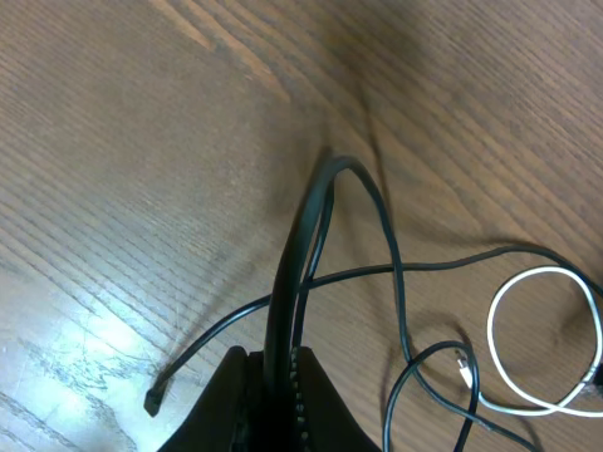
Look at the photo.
[request] Which one is closer to the lens, pixel x=63, y=196 or pixel x=523, y=394, in this image? Reply in plain English.
[reply] Weighing pixel x=63, y=196 against pixel x=523, y=394 for camera distance, the nearer is pixel x=63, y=196.
[request] Tell me the distance from the viewpoint to pixel x=287, y=77. I need it in cm. Reply in plain English.
[reply] The image puts pixel x=287, y=77 at a depth of 27.0 centimetres.
[request] Say how far pixel x=287, y=77 is from pixel x=93, y=371. I need it in cm. Reply in plain English.
[reply] Pixel x=287, y=77 and pixel x=93, y=371 sit about 22.7 centimetres from each other.
[request] How far is pixel x=93, y=371 from where the picture was taken in cm? Reply in plain English.
[reply] Seen from the camera, pixel x=93, y=371 lies at a depth of 24.7 centimetres.
[request] Find the real distance, not the image one, between pixel x=63, y=196 and pixel x=108, y=180. I need it in cm. Reply in plain English.
[reply] Straight-line distance, pixel x=63, y=196 to pixel x=108, y=180: 2.9 centimetres.
